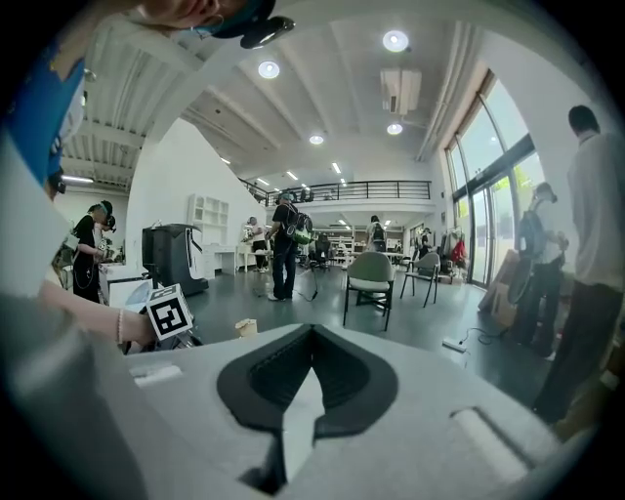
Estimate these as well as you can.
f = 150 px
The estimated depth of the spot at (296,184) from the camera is 785 centimeters.
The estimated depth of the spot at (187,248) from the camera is 172 centimeters.
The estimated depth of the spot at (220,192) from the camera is 334 centimeters.
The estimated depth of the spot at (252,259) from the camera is 462 centimeters.
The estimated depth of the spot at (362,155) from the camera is 567 centimeters.
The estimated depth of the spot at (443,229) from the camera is 397 centimeters.
